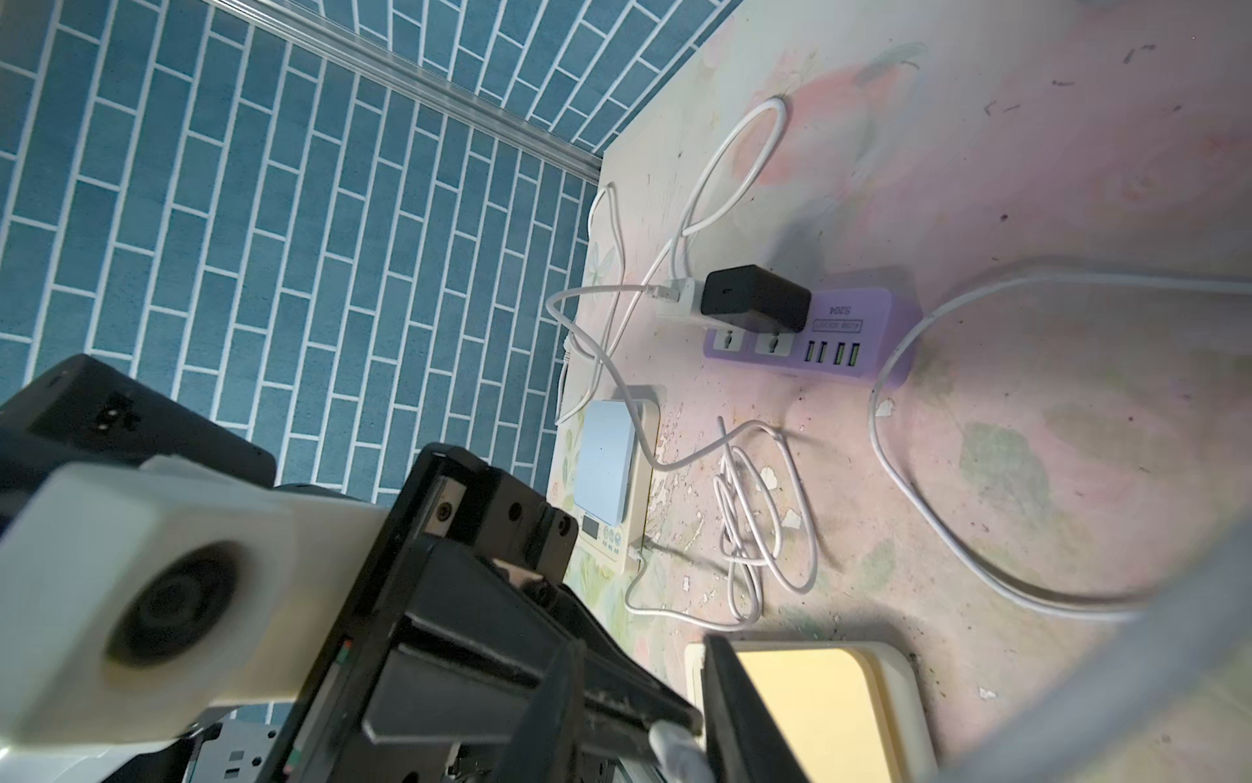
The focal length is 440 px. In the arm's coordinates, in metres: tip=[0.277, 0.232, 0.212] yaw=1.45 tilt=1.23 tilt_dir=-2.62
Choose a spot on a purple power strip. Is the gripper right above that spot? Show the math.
Purple power strip: at (812, 332)
Spot straight below the gripper: (1038, 633)
Error right in the image ≈ -0.062 m
Error up in the image ≈ 0.159 m
Image right, in the arm's axes = (cos(yaw), sin(yaw)) = (cos(1.45), sin(1.45)) = (0.121, 0.993)
Image up, in the arm's axes = (-sin(yaw), cos(yaw)) = (-0.993, 0.121)
Move = error right · image right + error up · image up = -0.062 · (0.121, 0.993) + 0.159 · (-0.993, 0.121) = (-0.165, -0.042) m
Target = tip + move = (0.277, 0.232) + (-0.165, -0.042) = (0.112, 0.190) m
Distance to move = √((-0.165)² + (-0.042)²) = 0.170 m
Lined up (within 0.02 m)? 0.170 ≥ 0.02, so no
